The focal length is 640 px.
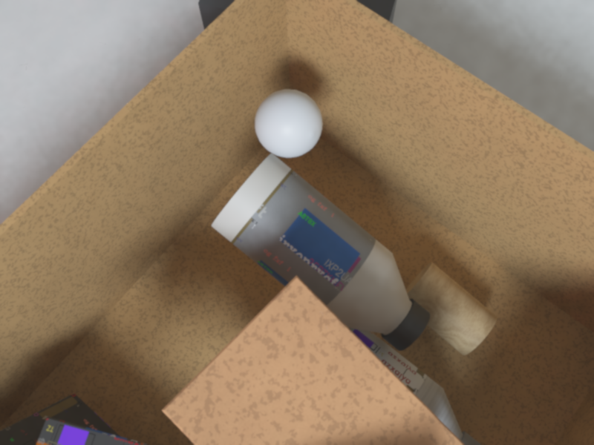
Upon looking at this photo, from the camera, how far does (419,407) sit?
0.286 metres

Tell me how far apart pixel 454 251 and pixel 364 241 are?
0.126 metres

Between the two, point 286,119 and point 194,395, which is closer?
point 194,395

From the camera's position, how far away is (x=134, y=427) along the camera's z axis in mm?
426

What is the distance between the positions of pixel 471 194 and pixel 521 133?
0.087m

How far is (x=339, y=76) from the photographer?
409mm

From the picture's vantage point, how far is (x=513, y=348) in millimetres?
442

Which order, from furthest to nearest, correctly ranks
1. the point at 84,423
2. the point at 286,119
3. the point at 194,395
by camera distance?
the point at 84,423, the point at 286,119, the point at 194,395

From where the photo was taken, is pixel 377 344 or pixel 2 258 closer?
pixel 2 258

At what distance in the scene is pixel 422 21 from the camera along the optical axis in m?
0.545

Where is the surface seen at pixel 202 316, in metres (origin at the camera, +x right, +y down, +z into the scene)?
(-0.067, 0.067, 0.453)

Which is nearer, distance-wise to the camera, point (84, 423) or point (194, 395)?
point (194, 395)

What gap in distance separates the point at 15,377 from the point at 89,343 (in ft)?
0.186

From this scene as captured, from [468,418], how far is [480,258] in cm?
11.4

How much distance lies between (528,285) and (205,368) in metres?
0.275

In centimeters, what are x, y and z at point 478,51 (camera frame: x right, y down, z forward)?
(15.2, -14.3, 53.4)

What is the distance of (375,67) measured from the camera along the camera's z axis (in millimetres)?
374

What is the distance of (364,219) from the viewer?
0.478 meters

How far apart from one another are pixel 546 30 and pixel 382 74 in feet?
0.800

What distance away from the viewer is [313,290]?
36.4cm

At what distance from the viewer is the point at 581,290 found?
41.2 cm

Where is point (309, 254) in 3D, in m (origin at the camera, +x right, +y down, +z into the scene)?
(0.007, 0.018, 0.357)

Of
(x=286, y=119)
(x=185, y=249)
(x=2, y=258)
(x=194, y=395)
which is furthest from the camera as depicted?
(x=185, y=249)
